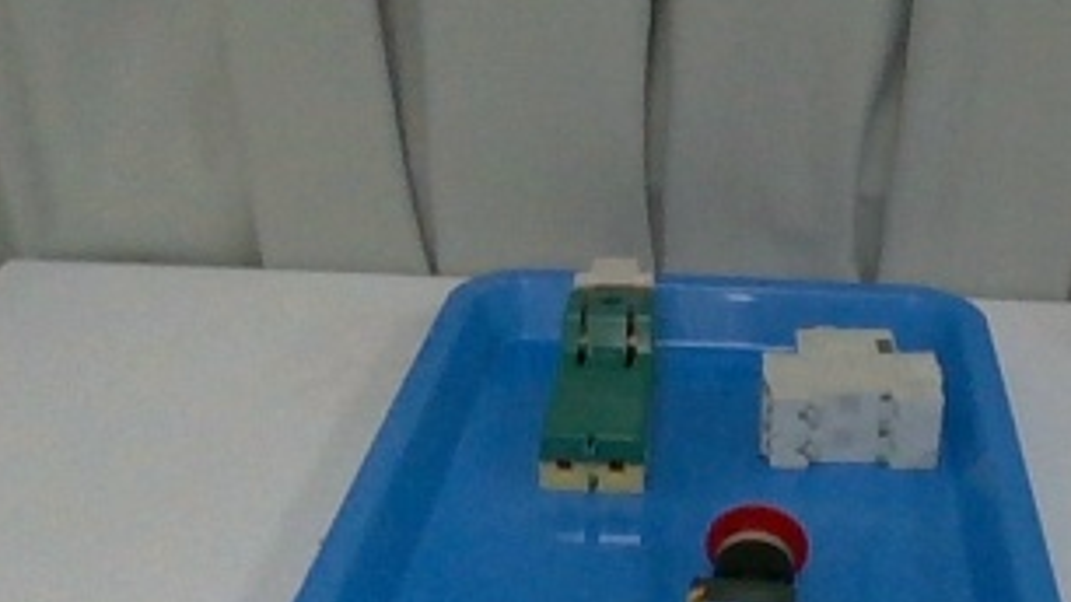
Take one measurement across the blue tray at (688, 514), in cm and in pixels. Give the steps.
True size ≈ 26.1 cm
Edges: (350, 488), (1044, 543)
Size in the image = √((1044 − 350)² + (543 − 488)²) = 696 px
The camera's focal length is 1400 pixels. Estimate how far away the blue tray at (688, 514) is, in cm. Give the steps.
Distance = focal length × true size / size in the image = 1400 × 26.1 / 696 = 52.5 cm
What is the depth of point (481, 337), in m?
0.686
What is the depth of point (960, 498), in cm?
58.7
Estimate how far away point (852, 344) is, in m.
0.638
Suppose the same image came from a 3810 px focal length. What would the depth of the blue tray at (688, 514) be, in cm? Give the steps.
Distance = focal length × true size / size in the image = 3810 × 26.1 / 696 = 142.9 cm
